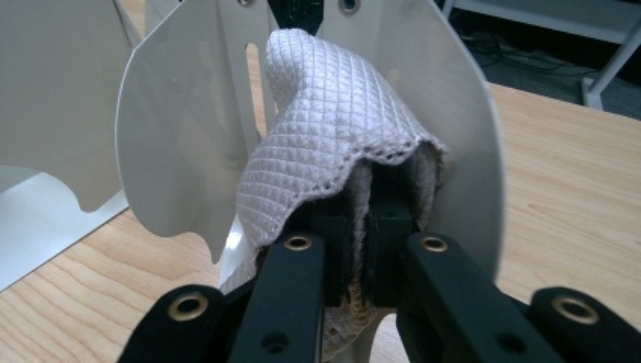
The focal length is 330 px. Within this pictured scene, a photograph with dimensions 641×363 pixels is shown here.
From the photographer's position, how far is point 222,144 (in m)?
0.186

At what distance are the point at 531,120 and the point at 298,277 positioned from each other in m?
0.360

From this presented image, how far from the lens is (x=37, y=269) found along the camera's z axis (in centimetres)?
21.4

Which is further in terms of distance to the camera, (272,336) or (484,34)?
(484,34)

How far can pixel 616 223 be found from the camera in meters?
0.254

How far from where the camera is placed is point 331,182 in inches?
3.14

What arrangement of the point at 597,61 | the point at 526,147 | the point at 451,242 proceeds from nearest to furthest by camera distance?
the point at 451,242 → the point at 526,147 → the point at 597,61

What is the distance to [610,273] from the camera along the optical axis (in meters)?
0.226

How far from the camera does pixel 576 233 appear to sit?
0.247m

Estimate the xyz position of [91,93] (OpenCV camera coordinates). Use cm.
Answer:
(-13.0, -5.0, 18.6)

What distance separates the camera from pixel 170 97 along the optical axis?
145 millimetres

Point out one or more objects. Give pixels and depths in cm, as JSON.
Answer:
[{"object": "white quilted cloth", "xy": [333, 142], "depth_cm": 8.3}]

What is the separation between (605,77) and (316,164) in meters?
1.856

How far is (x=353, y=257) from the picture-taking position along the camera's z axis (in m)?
0.087

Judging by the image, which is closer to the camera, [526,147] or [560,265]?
[560,265]

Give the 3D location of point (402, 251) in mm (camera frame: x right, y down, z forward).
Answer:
(19, 16, 74)

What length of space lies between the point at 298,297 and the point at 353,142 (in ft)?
0.132

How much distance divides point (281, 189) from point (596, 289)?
246 mm
